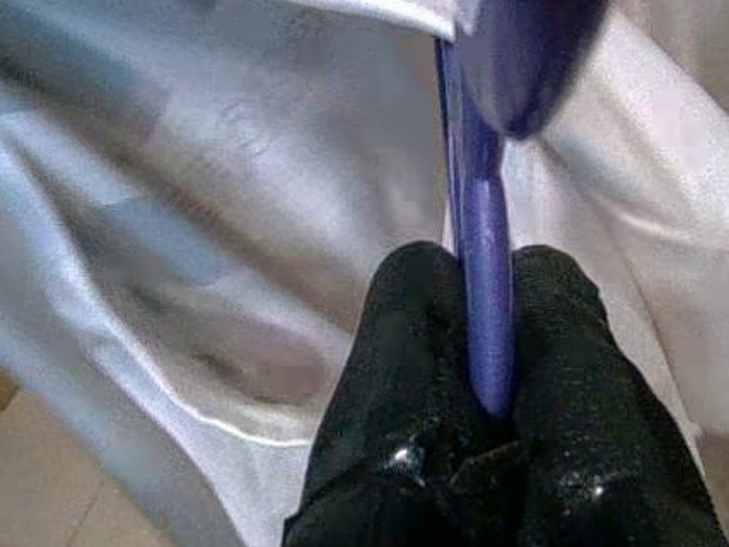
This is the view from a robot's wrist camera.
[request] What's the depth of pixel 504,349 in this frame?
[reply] 6.9 centimeters.
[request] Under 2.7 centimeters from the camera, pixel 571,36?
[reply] Nope.
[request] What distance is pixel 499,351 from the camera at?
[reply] 6.8 centimeters.
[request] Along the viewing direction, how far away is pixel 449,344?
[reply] 7.0 centimeters.
